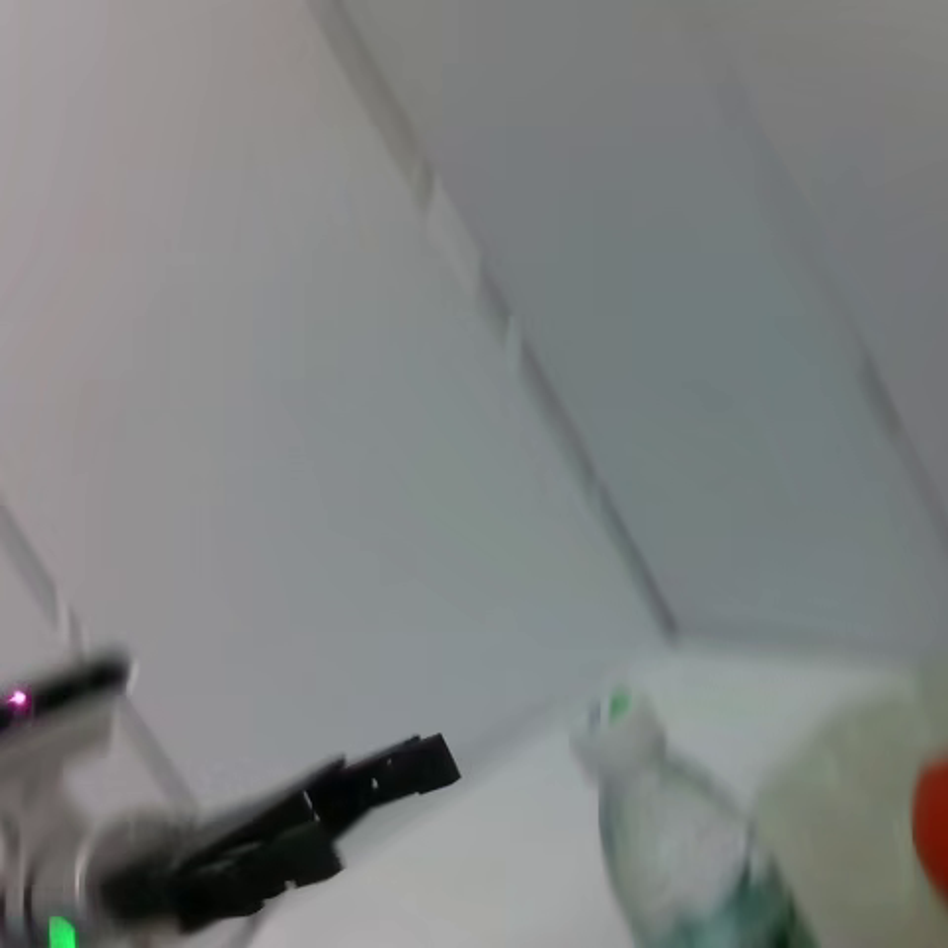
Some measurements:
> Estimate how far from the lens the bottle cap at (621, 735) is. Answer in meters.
Approximately 0.441m.
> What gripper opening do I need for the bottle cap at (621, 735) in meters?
Approximately 0.033m.
